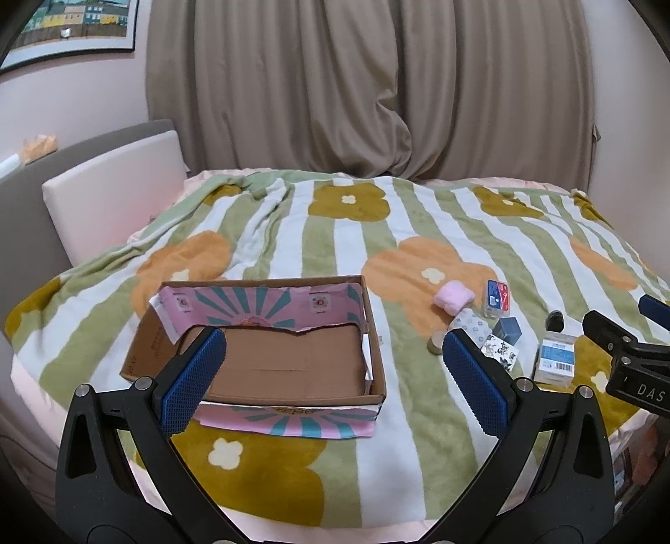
[request] From where this photo was taken, how far away is the surface at (x=462, y=452)?
[reply] approx. 202 millimeters
[request] Estimate how far the surface at (x=227, y=91) lies from the surface at (x=462, y=452) in the physical scene.
[reply] approx. 1322 millimeters
[request] Between the surface at (x=317, y=197) and the surface at (x=364, y=223), what's the distance?
[reply] approx. 243 millimeters
[request] Give me the range from the camera to the surface at (x=455, y=264).
[reply] approx. 494 millimeters
